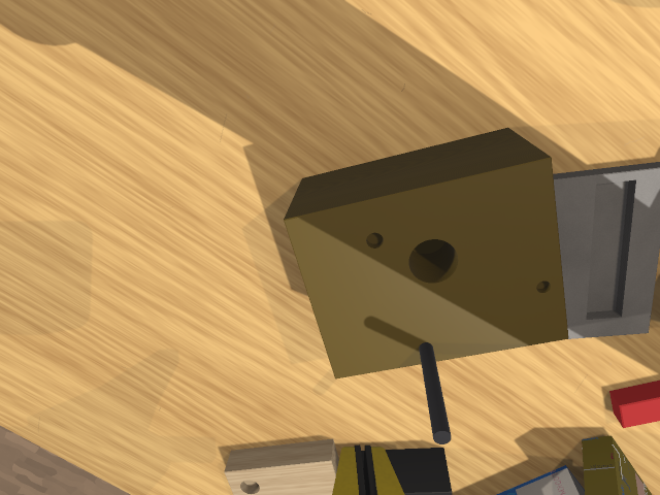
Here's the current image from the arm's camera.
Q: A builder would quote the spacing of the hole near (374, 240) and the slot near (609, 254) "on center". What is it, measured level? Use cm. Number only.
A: 14.6
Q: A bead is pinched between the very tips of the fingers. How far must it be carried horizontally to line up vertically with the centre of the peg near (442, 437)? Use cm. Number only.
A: 7.9
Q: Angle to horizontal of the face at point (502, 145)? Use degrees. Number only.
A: 90
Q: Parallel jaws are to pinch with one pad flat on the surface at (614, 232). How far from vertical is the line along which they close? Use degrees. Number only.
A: 0
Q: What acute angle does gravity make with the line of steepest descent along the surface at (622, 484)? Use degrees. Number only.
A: 20
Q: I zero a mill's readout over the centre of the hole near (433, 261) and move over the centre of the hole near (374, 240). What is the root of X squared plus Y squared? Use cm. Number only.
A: 3.1
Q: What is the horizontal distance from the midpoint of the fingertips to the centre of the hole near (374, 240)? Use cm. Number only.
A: 1.2
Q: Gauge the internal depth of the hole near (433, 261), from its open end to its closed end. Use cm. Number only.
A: 3.5
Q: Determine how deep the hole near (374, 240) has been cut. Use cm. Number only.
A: 0.5
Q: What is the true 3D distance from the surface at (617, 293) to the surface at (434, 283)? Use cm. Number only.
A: 15.1
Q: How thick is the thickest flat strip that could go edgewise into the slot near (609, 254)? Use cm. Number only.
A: 2.2
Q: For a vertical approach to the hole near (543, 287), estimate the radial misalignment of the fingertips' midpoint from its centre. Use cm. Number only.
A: 9.4
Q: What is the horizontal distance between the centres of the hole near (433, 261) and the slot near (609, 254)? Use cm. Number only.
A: 11.6
